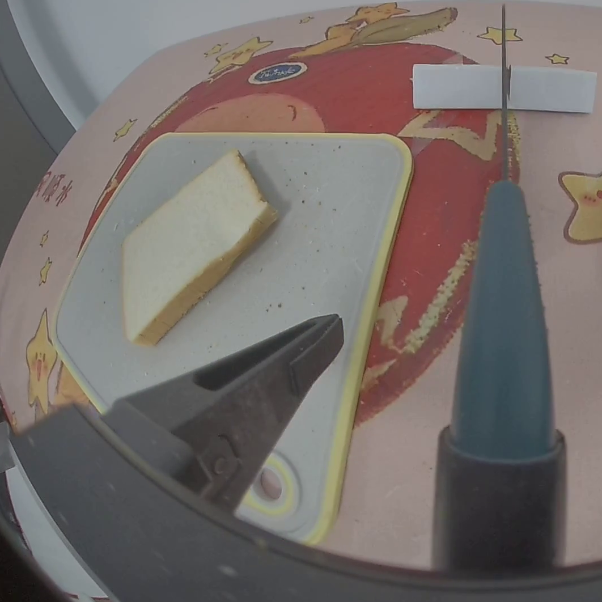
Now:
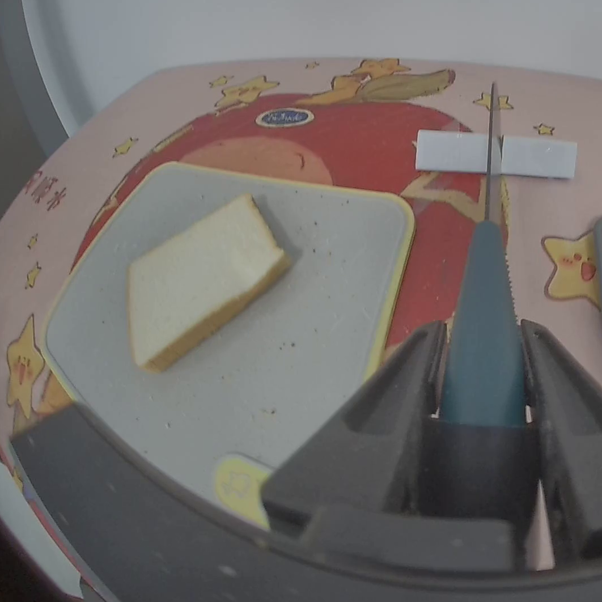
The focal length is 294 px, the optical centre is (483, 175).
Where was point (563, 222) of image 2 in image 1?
[583, 156]
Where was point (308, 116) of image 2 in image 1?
[301, 68]
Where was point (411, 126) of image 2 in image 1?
[409, 64]
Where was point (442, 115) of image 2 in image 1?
[443, 50]
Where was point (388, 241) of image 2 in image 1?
[383, 184]
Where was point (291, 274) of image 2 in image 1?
[279, 229]
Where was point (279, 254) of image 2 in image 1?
[263, 207]
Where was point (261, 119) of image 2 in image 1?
[253, 78]
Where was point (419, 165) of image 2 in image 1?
[417, 103]
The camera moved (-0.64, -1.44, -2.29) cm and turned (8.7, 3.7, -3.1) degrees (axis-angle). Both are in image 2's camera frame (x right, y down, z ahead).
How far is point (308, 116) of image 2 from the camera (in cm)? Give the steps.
Match in image 1: (301, 68)
Lens distortion: too large to triangulate
Depth ~ 26.1 cm
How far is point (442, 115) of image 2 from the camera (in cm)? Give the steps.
Match in image 1: (443, 50)
Lens distortion: too large to triangulate
Depth ~ 27.8 cm
